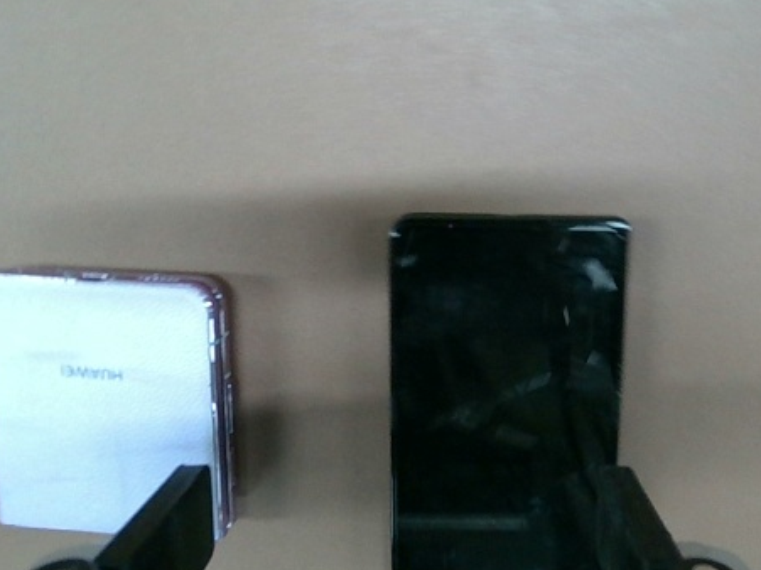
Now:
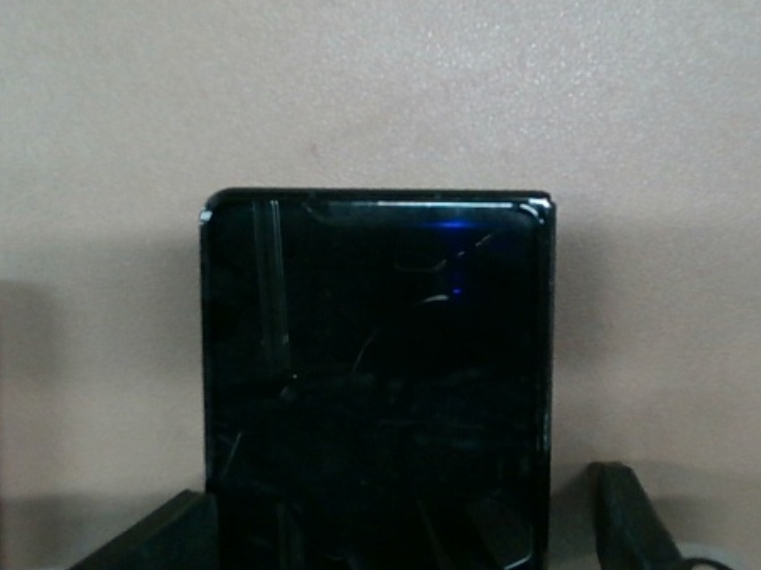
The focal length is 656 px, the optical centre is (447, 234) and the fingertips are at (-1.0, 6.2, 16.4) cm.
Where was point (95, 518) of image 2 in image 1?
[304, 430]
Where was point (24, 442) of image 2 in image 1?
[259, 382]
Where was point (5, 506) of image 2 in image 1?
[247, 423]
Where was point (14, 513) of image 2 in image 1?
[251, 427]
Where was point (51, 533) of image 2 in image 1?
[272, 440]
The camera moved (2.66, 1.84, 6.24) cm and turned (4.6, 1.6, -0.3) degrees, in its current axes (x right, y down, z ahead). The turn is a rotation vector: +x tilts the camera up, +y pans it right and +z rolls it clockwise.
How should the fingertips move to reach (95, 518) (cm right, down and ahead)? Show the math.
Match in image 1: (304, 430)
Lens distortion: small
With the camera's turn undone = (304, 430) rotated by (-4.6, -1.6, 0.3) degrees = (279, 490)
Disparity in x = 279 - 95 = 184 px
Pixels from centre = 279 - 447 = -168 px
Depth = (focal length × move right - pixels from centre × move ahead) / disparity = (656 × 2.66 - (-168) × 6.24) / 184 = (1744.96 - (-1048.32)) / 184 = 2793.28 / 184 = 15.2 cm
Right of the camera ≈ -8.3 cm
Down from the camera ≈ 6.7 cm
From the fingertips = (right, down, depth) - fingertips = (-8.3, 6.7, 15.2) - (-1.0, 6.2, 16.4) = (-7.3, 0.5, -1.2) cm
Would the fingertips close on that exact spot? no
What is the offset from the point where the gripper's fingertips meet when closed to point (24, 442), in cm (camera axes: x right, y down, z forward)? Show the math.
Match in image 1: (259, 382)
Lens distortion: small
With the camera's turn undone = (259, 382) rotated by (-4.6, -1.6, 0.3) degrees = (234, 439)
Disparity in x = 234 - 24 = 210 px
Pixels from centre = 234 - 447 = -213 px
Depth = (focal length × move right - pixels from centre × move ahead) / disparity = (656 × 2.66 - (-213) × 6.24) / 210 = (1744.96 - (-1329.12)) / 210 = 3074.08 / 210 = 14.6 cm
Right of the camera = (x - centre x) × depth / focal length = (24 - 447) × 14.6 / 656 = -9.4 cm
Down from the camera = (y - centre y) × depth / focal length = (442 - 234) × 14.6 / 656 = 4.6 cm
From the fingertips = (right, down, depth) - fingertips = (-9.4, 4.6, 14.6) - (-1.0, 6.2, 16.4) = (-8.4, -1.6, -1.8) cm
Would the fingertips close on that exact spot? no
